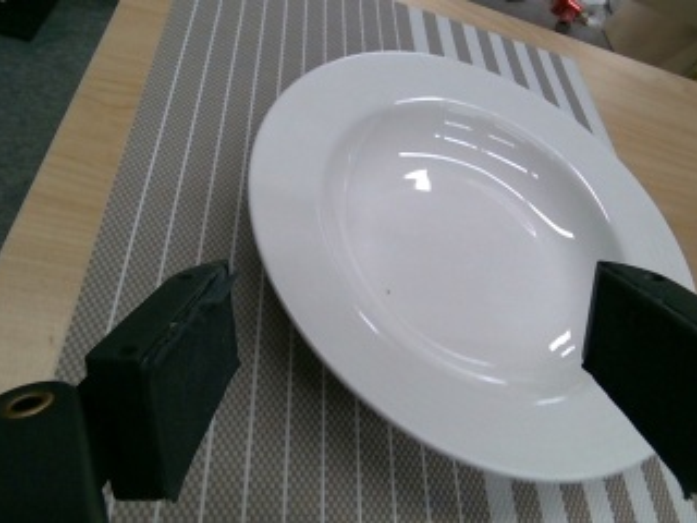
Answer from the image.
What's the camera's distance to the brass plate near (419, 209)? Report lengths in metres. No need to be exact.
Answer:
I can't tell, because I don't see any brass plate.
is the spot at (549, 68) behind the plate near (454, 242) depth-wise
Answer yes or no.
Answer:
yes
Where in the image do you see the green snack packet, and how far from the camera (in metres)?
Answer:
This photo doesn't show any green snack packet.
